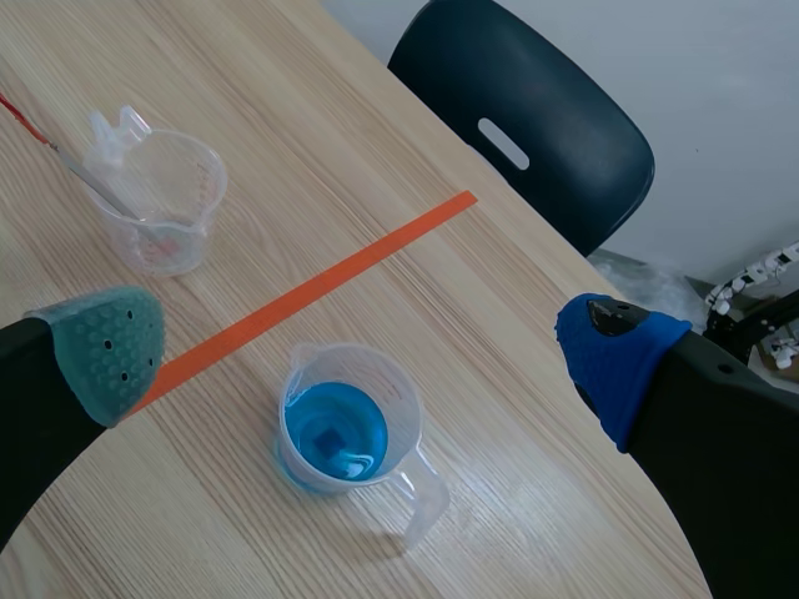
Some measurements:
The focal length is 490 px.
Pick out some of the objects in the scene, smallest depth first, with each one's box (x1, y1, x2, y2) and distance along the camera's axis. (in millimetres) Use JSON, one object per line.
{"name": "measuring cup", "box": [278, 343, 449, 549], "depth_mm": 347}
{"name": "orange tape strip", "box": [129, 191, 477, 416], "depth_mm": 390}
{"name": "measuring cup", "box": [84, 106, 227, 276], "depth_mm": 424}
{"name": "dark blue chair", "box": [388, 0, 654, 255], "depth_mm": 728}
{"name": "clear plastic bag", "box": [588, 252, 707, 333], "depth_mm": 1777}

